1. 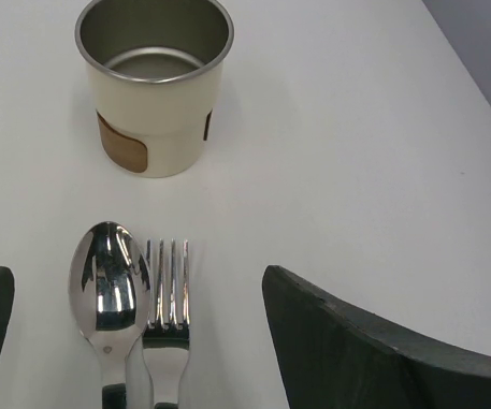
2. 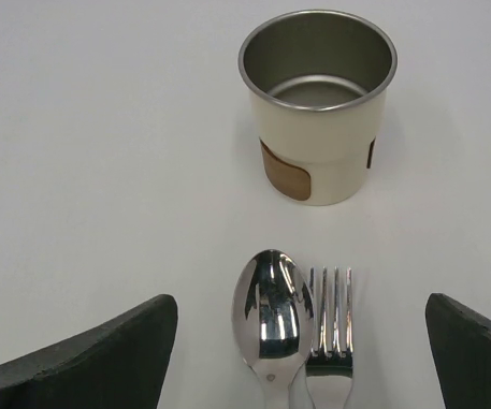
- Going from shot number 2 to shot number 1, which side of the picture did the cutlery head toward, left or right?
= left
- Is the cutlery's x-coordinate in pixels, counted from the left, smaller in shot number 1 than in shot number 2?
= yes
